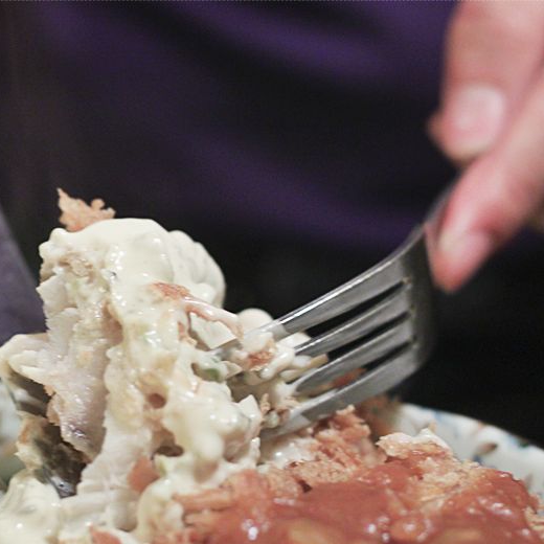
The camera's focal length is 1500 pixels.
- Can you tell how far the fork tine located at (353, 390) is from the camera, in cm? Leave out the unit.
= 25.5
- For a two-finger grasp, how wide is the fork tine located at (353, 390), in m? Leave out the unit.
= 0.003
